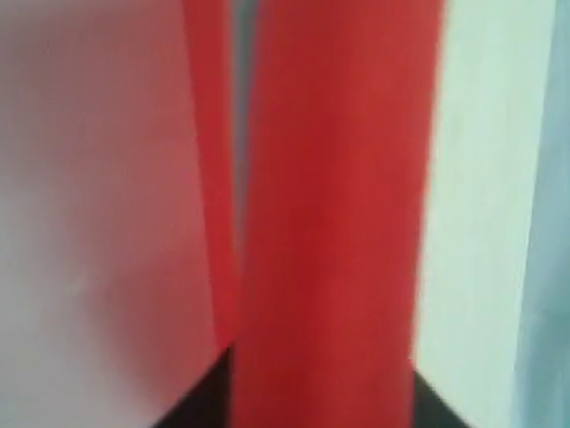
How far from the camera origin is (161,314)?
172 mm

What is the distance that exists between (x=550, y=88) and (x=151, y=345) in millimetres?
814

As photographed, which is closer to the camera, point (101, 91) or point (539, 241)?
point (101, 91)

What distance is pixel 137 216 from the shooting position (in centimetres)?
15.8

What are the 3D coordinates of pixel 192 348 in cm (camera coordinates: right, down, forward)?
(-2.3, 3.4, 18.4)

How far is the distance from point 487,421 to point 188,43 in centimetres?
32.8

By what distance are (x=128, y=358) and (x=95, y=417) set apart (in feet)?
0.046

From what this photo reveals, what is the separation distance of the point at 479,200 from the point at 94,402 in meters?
0.218

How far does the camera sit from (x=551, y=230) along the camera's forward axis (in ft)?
3.068

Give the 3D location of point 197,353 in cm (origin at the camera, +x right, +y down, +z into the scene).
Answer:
(-2.2, 3.6, 18.6)

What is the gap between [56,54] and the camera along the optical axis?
0.133m

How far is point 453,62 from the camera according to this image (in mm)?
274

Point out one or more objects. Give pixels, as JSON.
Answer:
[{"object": "red cloth", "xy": [327, 203]}]

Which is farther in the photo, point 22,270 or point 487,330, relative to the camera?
point 487,330

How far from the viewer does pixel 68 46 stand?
0.134 m

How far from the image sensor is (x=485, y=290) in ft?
1.191

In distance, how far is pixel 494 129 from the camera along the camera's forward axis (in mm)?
324

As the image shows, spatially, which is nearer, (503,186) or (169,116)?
(169,116)
